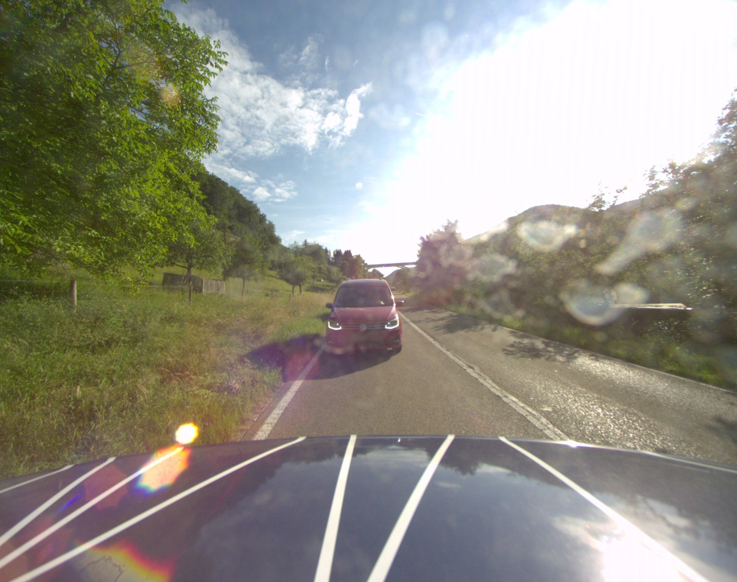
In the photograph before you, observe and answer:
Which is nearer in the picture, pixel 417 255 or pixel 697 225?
pixel 697 225

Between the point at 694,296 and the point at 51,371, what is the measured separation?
39.9 ft

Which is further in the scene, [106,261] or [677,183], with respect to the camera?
[677,183]

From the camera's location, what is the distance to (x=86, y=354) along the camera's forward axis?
4.93 meters

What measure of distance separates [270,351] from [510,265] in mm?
14421

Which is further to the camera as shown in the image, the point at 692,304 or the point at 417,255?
the point at 417,255

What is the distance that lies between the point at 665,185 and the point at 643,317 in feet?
12.9

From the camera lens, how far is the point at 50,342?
4.28m

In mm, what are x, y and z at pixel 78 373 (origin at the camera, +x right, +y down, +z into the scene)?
(-4357, 1244, 4108)

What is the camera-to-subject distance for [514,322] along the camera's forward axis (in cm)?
1112

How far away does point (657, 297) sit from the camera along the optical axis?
70.1 feet

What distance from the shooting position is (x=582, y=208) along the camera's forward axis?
671 inches

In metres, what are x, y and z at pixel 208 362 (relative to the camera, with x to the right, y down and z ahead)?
(-3.08, 1.36, 5.37)

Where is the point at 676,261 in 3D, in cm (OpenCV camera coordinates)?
(761, -71, 757)

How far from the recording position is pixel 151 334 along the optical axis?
627 centimetres

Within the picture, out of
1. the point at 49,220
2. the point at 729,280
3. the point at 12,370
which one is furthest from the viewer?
the point at 49,220

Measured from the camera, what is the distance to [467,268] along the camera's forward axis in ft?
87.6

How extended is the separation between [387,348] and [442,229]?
30.0 meters

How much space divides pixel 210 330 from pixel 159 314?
190cm

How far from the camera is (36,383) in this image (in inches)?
129

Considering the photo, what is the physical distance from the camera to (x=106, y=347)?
5150 mm

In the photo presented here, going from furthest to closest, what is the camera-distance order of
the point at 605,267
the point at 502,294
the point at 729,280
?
the point at 502,294
the point at 605,267
the point at 729,280

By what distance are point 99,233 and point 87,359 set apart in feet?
15.1
